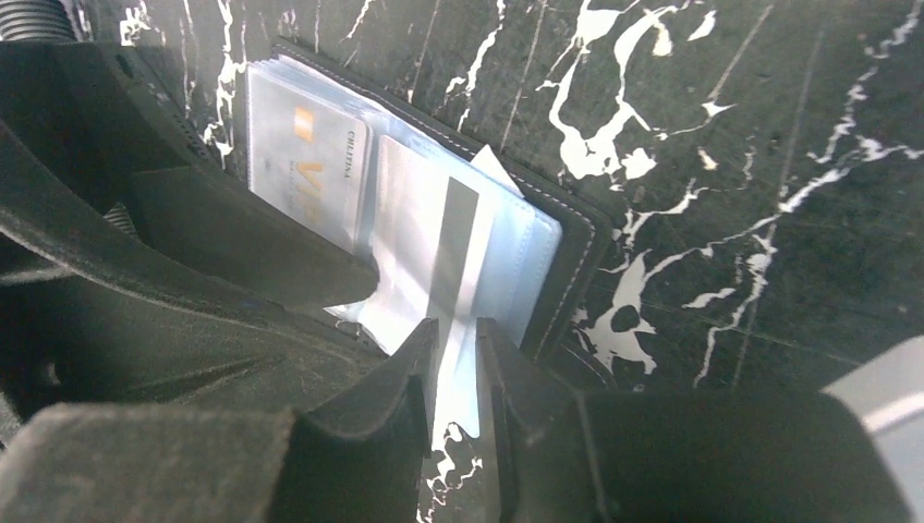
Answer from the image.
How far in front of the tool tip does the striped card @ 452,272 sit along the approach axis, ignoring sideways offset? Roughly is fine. ~0.02 m.
